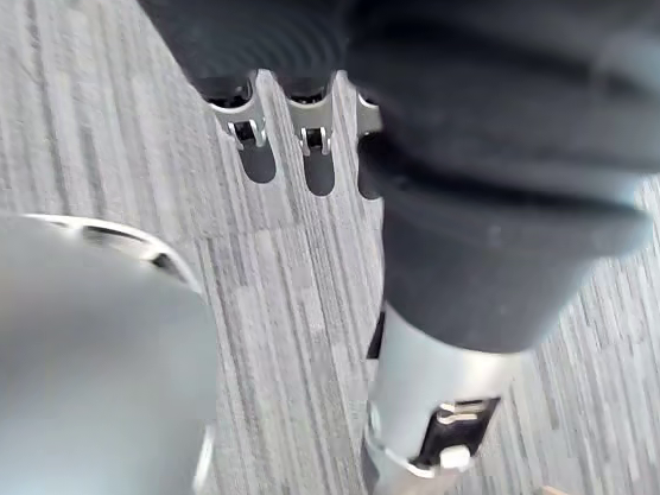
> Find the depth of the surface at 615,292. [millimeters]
Maybe 1025 mm.
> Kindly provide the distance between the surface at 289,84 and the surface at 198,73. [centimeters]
I get 4.6 cm.
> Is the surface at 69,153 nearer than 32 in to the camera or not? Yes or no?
yes
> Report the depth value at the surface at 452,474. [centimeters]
Maybe 10.6 cm.
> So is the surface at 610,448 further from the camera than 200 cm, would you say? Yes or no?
no
